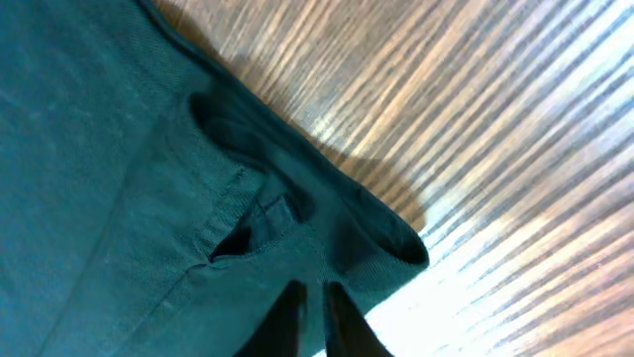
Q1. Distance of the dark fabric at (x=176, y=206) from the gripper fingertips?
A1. The dark fabric at (x=176, y=206) lies roughly 2.6 inches from the fingertips.

